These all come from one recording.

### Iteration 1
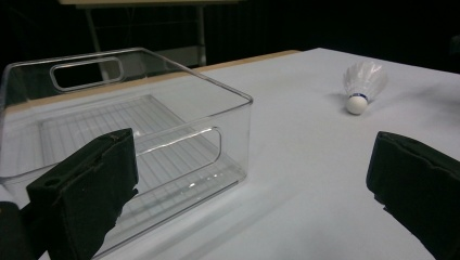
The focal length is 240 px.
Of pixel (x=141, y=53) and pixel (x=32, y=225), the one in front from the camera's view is pixel (x=32, y=225).

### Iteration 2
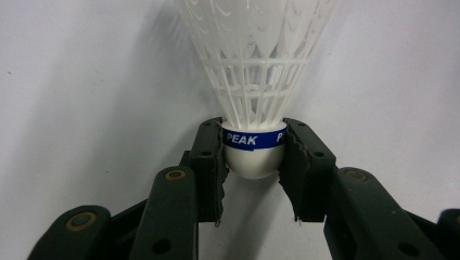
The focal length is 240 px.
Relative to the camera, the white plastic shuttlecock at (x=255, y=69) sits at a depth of 7.6 centimeters.
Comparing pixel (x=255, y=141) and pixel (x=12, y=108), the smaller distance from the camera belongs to pixel (x=255, y=141).
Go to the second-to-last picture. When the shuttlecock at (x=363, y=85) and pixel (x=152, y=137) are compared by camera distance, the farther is the shuttlecock at (x=363, y=85).
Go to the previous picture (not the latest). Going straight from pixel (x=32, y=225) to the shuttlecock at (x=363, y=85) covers 37.4 centimeters.
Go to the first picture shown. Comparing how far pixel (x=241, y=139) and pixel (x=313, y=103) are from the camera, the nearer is pixel (x=241, y=139).
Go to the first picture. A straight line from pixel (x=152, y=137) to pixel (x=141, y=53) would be 24.8 centimeters long.
